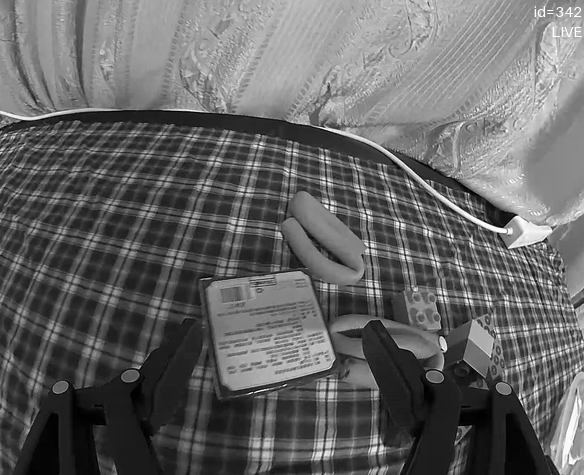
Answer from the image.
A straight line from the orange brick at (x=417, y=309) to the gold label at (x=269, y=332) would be 111 millimetres long.
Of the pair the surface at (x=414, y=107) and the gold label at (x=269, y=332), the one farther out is the surface at (x=414, y=107).
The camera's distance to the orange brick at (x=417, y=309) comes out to 170 millimetres.
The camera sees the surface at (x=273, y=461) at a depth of 107 millimetres.
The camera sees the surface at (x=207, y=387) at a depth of 127 millimetres.
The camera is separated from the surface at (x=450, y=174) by 311 millimetres.
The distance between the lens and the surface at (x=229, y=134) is 280 millimetres.
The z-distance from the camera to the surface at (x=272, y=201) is 226 millimetres.
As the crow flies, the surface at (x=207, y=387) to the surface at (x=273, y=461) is 58 millimetres.
